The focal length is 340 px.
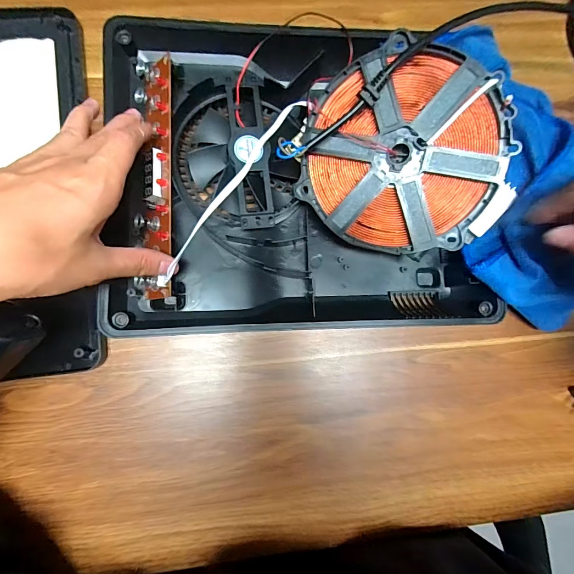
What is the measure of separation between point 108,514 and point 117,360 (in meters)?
0.136

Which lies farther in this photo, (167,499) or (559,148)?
(167,499)

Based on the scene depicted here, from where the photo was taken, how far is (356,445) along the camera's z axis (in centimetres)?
33.2

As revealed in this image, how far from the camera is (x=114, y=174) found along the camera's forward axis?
21.8cm

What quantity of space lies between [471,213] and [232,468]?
1.008 feet

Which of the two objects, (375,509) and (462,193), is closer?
(462,193)

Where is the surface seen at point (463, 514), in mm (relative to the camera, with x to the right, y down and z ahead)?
(173, 223, 335)

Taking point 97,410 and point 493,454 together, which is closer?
point 97,410

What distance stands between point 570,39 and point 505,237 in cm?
31.5

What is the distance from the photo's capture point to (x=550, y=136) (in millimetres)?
271

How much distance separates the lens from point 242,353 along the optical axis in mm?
328

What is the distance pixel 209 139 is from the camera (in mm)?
312

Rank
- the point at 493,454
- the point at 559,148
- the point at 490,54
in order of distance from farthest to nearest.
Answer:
1. the point at 493,454
2. the point at 490,54
3. the point at 559,148

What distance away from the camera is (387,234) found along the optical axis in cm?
30.1

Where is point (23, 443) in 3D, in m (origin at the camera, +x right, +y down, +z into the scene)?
(-0.232, 0.137, 0.301)

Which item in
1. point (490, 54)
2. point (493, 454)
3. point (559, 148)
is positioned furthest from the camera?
point (493, 454)

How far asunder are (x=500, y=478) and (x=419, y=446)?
0.300ft

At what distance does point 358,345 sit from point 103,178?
25.7 centimetres

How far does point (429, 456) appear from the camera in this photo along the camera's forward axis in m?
0.335

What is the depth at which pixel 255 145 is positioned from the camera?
302 millimetres

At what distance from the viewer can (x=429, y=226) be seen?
285 millimetres

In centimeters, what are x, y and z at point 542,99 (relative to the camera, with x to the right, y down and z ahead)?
(23.1, -17.0, 30.9)

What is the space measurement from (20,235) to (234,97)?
0.211 meters
